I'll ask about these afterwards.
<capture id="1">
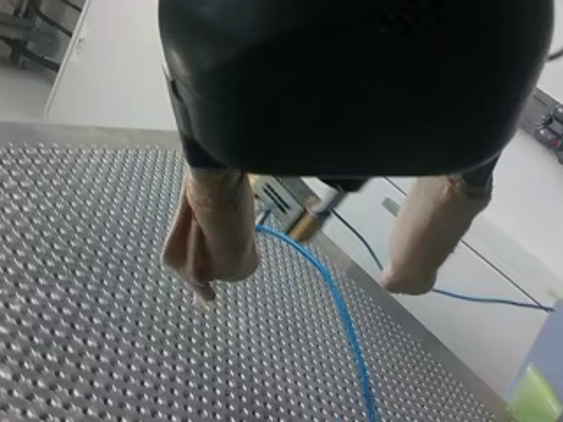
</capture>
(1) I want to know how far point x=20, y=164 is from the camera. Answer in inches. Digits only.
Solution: 25
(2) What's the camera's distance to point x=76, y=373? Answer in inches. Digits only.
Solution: 18
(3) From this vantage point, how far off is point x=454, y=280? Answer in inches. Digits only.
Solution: 53
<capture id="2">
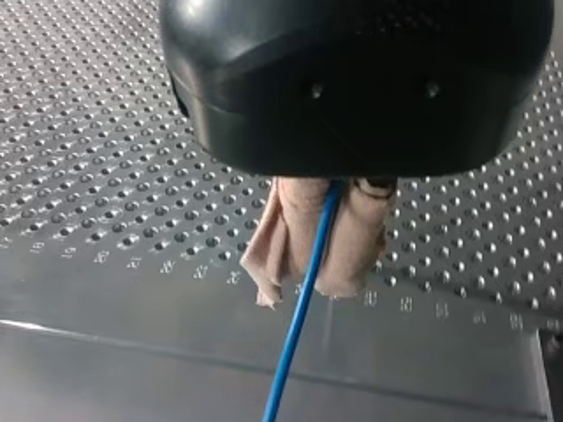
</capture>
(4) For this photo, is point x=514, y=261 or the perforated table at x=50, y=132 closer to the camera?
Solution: point x=514, y=261
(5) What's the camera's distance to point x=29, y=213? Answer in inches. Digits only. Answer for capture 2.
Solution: 14
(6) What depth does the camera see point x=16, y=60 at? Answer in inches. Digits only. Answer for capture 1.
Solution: 91
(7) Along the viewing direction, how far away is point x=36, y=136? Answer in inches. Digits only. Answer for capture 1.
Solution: 27
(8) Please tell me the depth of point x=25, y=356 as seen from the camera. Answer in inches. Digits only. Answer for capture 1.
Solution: 17
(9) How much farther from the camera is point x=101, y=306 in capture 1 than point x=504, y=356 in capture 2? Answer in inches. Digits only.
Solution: 10
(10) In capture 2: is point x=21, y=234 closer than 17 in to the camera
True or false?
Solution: True
